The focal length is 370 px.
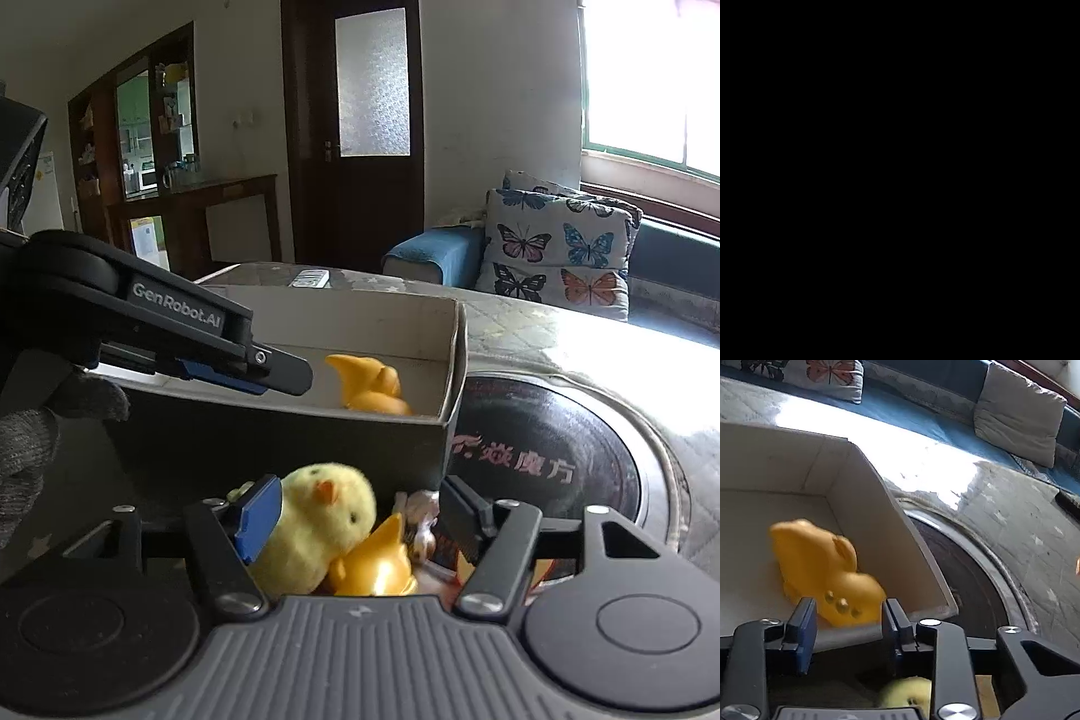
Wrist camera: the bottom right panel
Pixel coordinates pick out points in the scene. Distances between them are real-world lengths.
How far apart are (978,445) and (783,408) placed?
1519mm

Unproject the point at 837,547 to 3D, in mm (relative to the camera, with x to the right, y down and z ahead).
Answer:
(-42, 5, 251)

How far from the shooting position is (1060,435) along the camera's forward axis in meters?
2.221

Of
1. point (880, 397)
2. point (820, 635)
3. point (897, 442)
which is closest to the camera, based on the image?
point (820, 635)

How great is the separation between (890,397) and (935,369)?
0.320 m

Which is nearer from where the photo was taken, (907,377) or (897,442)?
(897,442)

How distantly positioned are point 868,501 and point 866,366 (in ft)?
5.351

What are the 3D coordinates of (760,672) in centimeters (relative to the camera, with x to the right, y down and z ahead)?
(-3.0, 3.0, 7.6)

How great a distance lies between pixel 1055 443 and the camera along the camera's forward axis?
209.6 cm

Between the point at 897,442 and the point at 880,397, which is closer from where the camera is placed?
the point at 897,442

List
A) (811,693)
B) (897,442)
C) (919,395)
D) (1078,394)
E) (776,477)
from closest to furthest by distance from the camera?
(811,693) < (776,477) < (897,442) < (919,395) < (1078,394)

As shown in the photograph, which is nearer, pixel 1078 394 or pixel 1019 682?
pixel 1019 682

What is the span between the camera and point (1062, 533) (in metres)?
0.610

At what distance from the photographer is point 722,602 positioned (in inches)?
8.98

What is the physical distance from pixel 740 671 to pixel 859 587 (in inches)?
6.45

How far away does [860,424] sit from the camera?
1.792 ft

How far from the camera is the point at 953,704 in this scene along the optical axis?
0.070m

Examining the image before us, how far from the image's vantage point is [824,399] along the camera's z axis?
1384 millimetres

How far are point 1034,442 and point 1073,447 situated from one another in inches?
19.19

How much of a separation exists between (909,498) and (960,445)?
134.7 centimetres

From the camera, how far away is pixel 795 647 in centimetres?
10.2

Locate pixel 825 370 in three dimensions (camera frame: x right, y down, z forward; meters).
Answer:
(-0.294, -0.699, 1.399)

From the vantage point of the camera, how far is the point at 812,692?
221 millimetres
